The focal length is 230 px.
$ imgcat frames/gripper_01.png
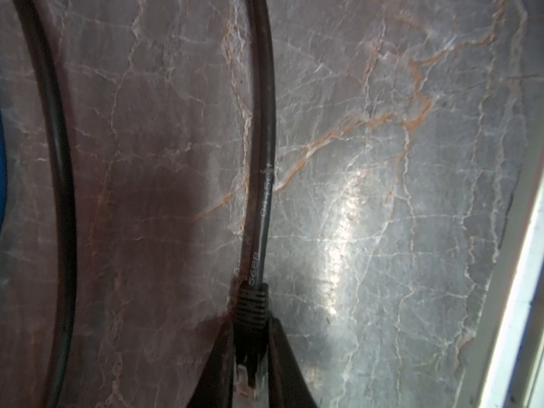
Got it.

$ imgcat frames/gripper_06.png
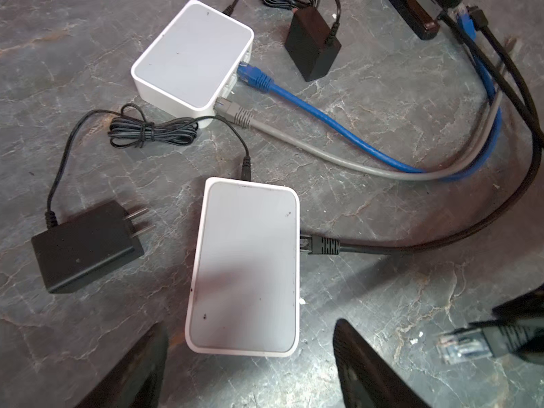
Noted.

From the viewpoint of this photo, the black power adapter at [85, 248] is 12.6 cm away.
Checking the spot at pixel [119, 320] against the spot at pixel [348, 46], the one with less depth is the spot at pixel [119, 320].
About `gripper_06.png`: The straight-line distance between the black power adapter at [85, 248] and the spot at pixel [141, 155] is 7.9 cm.
